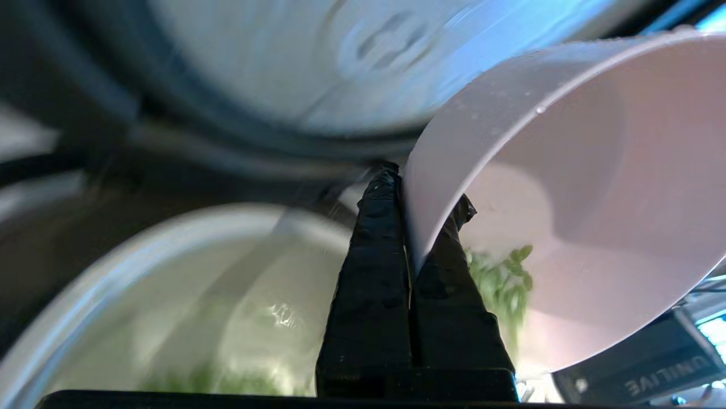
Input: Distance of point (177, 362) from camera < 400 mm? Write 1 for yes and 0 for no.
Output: 1
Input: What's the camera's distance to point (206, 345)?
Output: 255 mm
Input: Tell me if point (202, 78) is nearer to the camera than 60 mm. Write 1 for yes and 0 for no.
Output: 0
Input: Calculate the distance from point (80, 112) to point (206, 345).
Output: 178 mm
